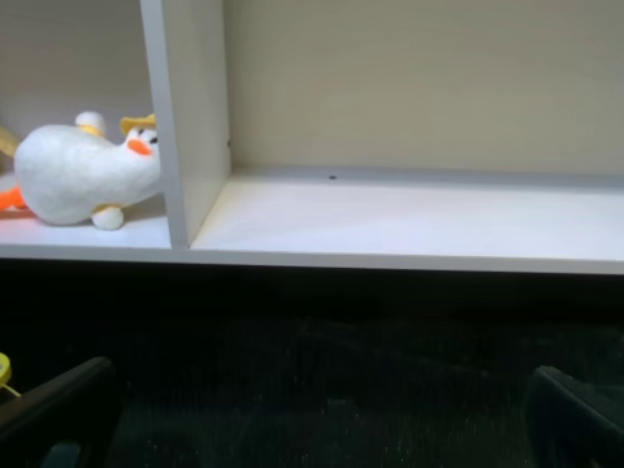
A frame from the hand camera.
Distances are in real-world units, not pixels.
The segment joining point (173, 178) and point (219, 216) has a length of 8.0 cm.
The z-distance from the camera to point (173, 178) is 28.9 cm.
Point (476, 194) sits 42.9 cm from the camera.
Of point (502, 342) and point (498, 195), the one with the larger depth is point (498, 195).
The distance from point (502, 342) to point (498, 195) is 15.3 cm.
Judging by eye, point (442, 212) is 38.7 cm from the camera.
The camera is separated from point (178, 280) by 43.4 cm.
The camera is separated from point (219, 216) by 36.5 cm.
